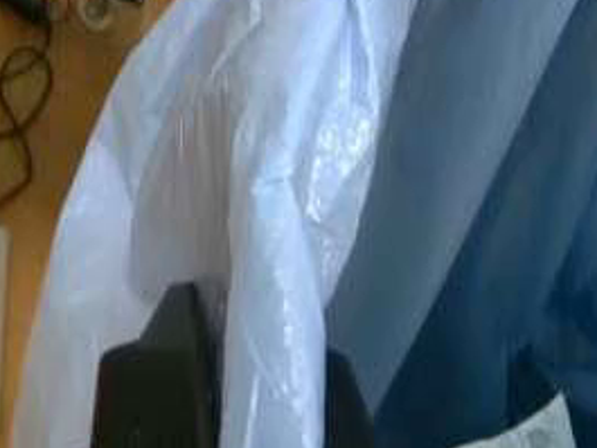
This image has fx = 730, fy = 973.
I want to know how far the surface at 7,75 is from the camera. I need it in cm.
122.2 cm.
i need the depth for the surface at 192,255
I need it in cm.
12.8 cm.
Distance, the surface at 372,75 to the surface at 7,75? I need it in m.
1.231 m.
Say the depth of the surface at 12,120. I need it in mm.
1175 mm.
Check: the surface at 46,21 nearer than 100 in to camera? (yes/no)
Yes.
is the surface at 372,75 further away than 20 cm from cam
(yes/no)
No.
